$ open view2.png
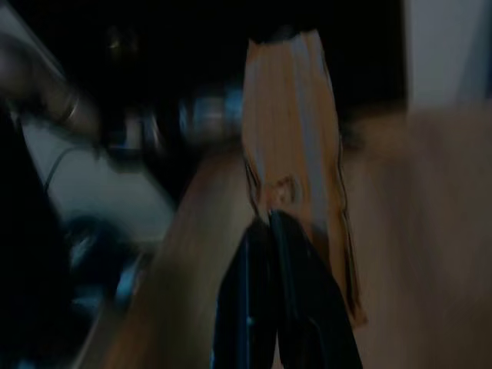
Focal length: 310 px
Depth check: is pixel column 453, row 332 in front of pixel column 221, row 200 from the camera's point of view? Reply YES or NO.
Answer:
YES.
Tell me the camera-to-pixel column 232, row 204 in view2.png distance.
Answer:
39.9cm.
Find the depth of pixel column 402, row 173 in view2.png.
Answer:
32.9cm.
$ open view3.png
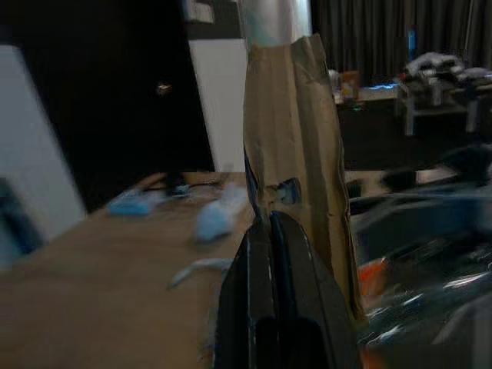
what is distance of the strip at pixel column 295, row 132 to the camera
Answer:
13.2cm.
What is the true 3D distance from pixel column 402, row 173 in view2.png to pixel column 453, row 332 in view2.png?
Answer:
16.3cm.
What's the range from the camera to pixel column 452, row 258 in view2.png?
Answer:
24.6cm.
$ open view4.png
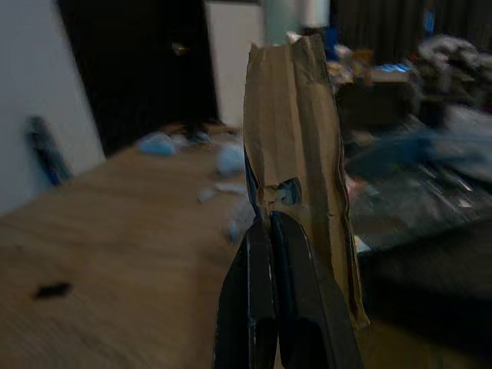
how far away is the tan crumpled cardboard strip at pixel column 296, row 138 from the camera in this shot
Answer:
13.5cm.
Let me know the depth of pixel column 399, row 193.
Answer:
25.3cm.
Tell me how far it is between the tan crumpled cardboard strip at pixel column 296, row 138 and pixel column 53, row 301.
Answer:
27.6cm.
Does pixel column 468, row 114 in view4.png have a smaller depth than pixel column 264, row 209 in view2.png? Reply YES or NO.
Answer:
NO.
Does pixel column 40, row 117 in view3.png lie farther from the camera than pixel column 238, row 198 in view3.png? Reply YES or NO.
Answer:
YES.
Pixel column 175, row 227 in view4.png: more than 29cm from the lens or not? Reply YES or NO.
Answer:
YES.
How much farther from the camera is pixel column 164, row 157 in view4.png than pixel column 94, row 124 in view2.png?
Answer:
17.1cm.
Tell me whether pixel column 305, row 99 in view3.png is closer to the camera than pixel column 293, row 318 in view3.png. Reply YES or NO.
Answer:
NO.
